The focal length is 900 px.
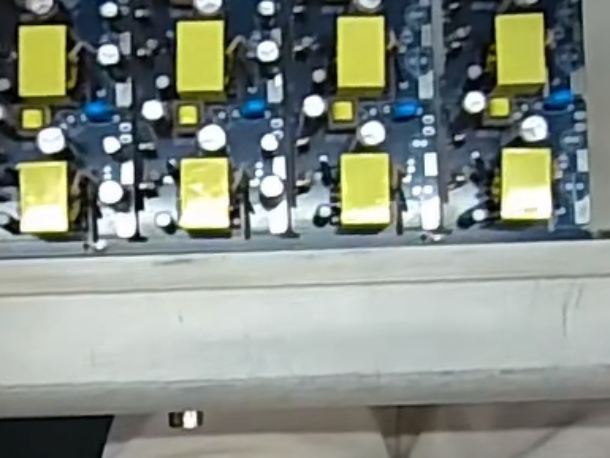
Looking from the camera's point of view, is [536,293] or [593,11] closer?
[536,293]

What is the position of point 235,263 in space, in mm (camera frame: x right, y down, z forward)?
(-22, 11, 283)

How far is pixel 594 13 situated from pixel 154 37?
22.4 centimetres

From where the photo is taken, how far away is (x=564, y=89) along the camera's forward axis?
29.7 cm

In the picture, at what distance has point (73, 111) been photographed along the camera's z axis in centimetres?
28.9

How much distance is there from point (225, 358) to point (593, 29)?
0.820ft

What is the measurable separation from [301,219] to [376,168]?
0.100 feet

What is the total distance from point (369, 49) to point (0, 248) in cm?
13.3

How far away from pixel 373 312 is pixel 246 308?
0.128ft

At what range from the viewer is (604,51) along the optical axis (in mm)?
420

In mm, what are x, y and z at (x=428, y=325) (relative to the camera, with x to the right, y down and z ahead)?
(38, 30, 277)

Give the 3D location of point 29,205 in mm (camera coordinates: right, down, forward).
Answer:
(-84, -7, 273)

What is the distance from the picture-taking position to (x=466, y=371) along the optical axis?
27.7cm

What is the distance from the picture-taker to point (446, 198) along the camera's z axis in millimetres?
293

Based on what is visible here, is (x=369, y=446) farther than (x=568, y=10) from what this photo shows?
Yes

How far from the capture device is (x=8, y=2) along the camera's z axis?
28.4cm

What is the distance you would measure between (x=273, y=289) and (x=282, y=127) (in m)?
0.054

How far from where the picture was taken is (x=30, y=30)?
0.278 meters

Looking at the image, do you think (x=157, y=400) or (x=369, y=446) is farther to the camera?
(x=369, y=446)

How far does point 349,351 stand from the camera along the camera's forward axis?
0.907 ft

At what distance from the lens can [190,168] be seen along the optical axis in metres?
0.276
